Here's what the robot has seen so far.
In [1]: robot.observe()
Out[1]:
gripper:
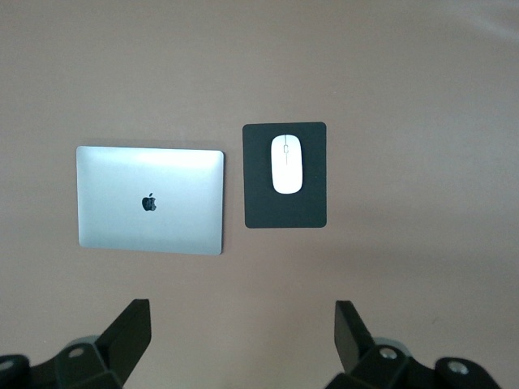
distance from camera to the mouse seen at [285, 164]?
60.4 centimetres, roughly.
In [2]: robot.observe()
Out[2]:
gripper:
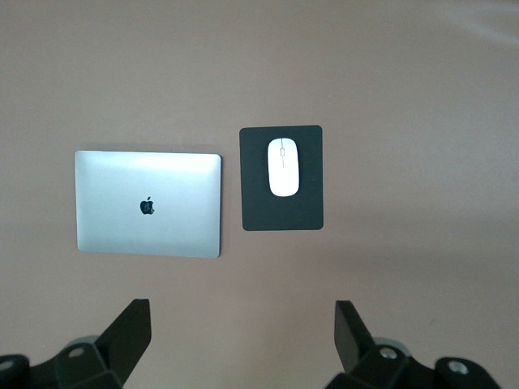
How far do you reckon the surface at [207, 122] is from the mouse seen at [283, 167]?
17.7 centimetres or so.
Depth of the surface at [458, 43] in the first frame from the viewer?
58.5 centimetres, roughly.
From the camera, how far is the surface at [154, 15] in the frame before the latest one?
The camera is 60.7 centimetres from the surface at [154, 15] in the frame before the latest one.
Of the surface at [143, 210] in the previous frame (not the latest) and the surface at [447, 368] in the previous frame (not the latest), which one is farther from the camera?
I think the surface at [143, 210] in the previous frame (not the latest).
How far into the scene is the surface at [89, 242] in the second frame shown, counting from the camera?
66.0 centimetres.
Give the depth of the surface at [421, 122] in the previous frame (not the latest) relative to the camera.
Close to 60.2 centimetres.
